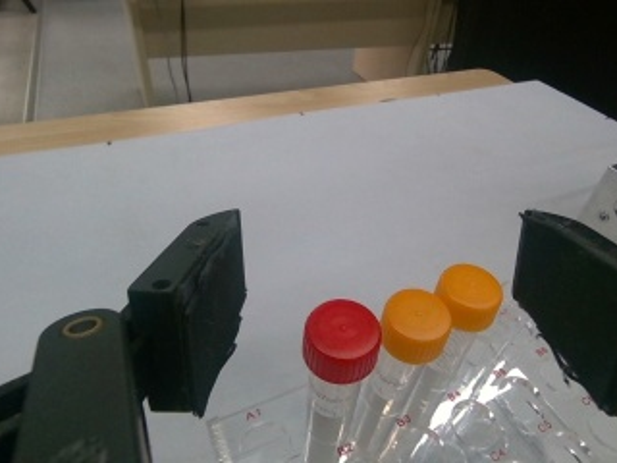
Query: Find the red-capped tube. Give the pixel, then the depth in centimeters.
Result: column 344, row 338, 11.0 cm
